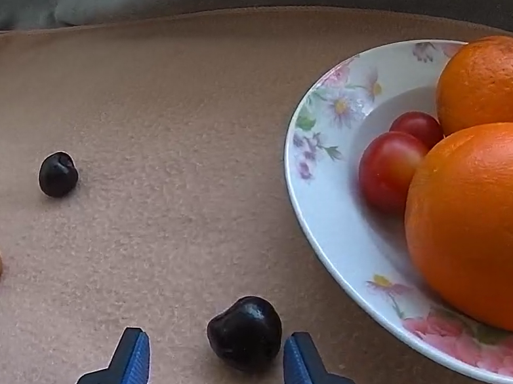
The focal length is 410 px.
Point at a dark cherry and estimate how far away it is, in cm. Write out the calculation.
Position in the image: (244, 332)
Edge pixels: (220, 358), (279, 316)
Size in the image = √((279 - 220)² + (358 - 316)²) = 72 px
Actual size ≈ 2.4 cm
Depth = focal length × actual size / size in the image = 410 × 2.4 / 72 = 13.7 cm
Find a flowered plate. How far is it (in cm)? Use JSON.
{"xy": [315, 192], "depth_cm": 14.3}
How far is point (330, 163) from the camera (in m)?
0.157
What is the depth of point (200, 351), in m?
0.146
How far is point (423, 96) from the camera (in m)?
0.175
